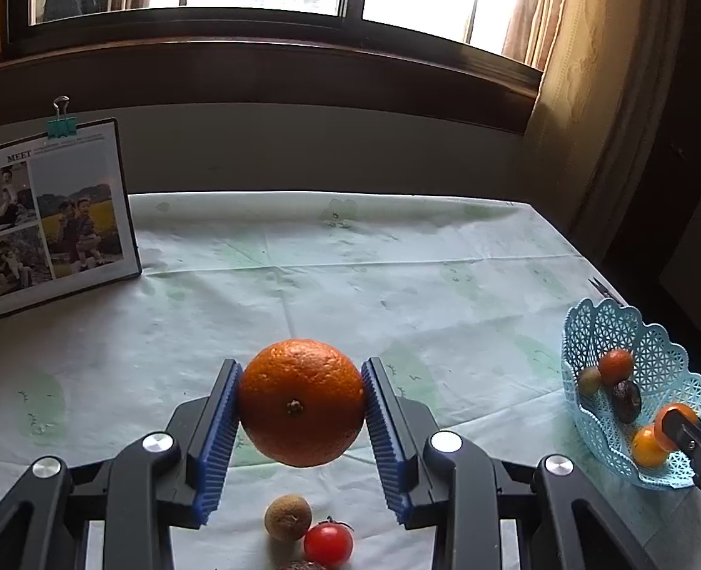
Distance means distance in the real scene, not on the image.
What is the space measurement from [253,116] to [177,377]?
52.9 centimetres

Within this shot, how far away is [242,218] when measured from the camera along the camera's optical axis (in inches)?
15.79

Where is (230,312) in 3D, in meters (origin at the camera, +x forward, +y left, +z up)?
(0.307, 0.099, -0.023)

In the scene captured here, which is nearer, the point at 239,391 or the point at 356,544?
the point at 239,391

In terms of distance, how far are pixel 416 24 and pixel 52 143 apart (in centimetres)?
78.9

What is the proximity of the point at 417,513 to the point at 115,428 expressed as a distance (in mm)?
222

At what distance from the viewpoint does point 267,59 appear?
0.573 metres

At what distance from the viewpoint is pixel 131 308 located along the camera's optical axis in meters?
0.285

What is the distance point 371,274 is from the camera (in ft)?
1.258

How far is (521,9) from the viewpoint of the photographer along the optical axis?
2.464ft

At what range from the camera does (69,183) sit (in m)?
0.245

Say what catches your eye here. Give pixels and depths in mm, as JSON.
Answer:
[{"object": "pale green-print cloth", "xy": [369, 283], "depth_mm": 371}, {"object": "tan longan", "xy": [287, 517], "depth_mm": 176}, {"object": "cherry tomato", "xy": [328, 544], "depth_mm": 168}]

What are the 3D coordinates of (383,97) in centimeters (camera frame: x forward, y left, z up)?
(68.8, -7.2, 36.3)

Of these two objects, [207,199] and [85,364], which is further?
[207,199]

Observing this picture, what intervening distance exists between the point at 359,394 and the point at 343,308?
23.0 centimetres

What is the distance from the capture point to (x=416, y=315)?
0.351 metres

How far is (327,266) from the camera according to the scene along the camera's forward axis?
37.8 cm

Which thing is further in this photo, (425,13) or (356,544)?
(425,13)
